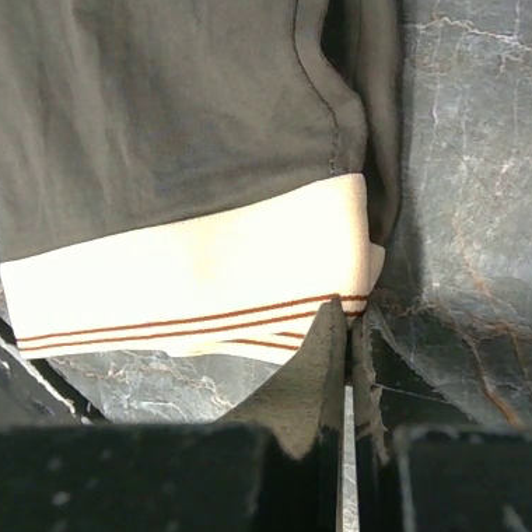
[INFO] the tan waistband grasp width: 3.9 cm
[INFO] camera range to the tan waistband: 17.6 cm
